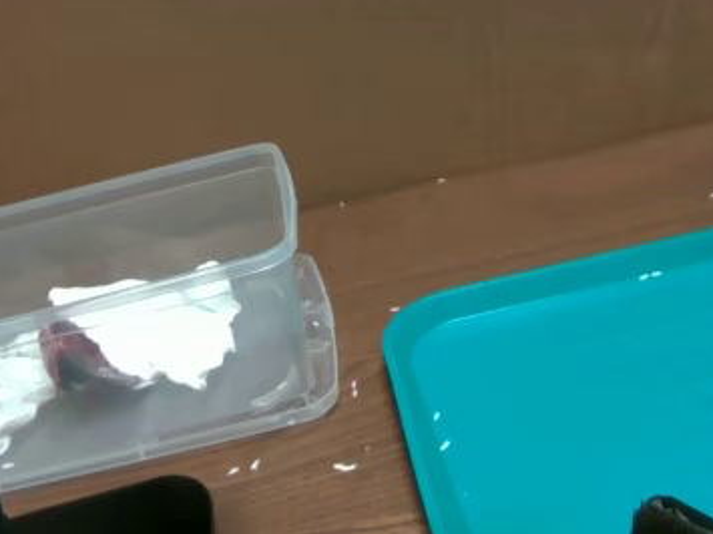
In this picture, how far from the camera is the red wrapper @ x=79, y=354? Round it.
13 inches.
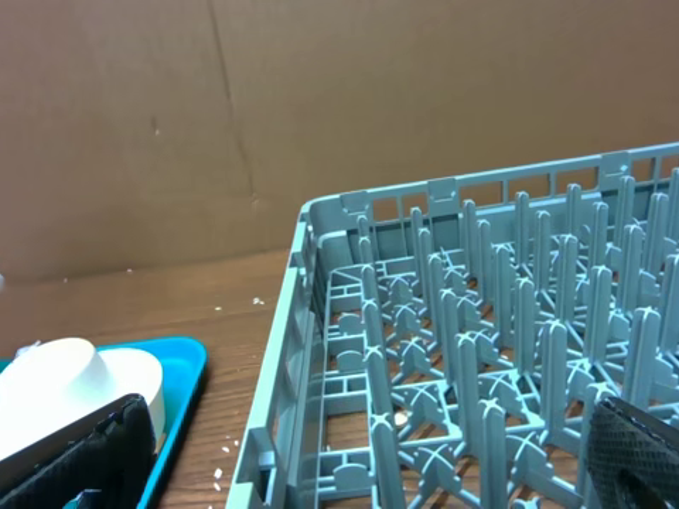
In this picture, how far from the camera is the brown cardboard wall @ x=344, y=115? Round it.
23 inches.
